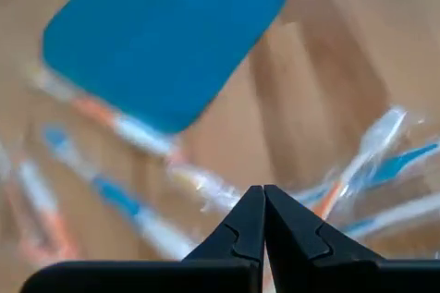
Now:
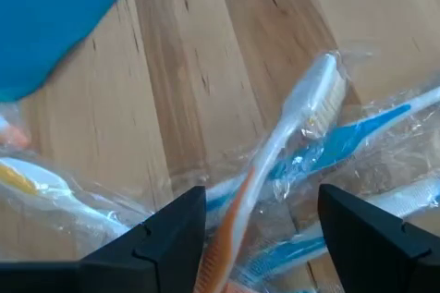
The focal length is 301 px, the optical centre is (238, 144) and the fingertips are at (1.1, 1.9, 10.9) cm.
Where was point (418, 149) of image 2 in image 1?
out of view
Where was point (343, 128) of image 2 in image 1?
[391, 159]
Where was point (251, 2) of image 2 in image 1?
[331, 68]
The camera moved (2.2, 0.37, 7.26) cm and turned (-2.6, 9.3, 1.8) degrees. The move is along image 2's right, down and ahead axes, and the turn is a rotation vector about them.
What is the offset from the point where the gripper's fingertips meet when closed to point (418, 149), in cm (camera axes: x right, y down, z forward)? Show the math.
Match in image 1: out of view, so can't triangulate
Estimated depth ≈ 12.3 cm
Right of the camera = (x - centre x) × depth / focal length = (418 - 238) × 12.3 / 301 = 7.4 cm
Down from the camera = (y - centre y) × depth / focal length = (149 - 144) × 12.3 / 301 = 0.2 cm
Offset = (right, down, depth) - fingertips = (7.4, 0.2, 12.3) - (1.1, 1.9, 10.9) = (6.3, -1.7, 1.4) cm
Between the fingers? no
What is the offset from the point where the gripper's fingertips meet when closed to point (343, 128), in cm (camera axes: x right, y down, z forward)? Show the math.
Match in image 1: (391, 159)
Lens distortion: small, but there's too little parallax to triangulate reliably
Estimated depth ≈ 11.3 cm
Right of the camera = (x - centre x) × depth / focal length = (343 - 238) × 11.3 / 301 = 3.9 cm
Down from the camera = (y - centre y) × depth / focal length = (128 - 144) × 11.3 / 301 = -0.6 cm
Offset = (right, down, depth) - fingertips = (3.9, -0.6, 11.3) - (1.1, 1.9, 10.9) = (2.8, -2.5, 0.4) cm
Between the fingers? no
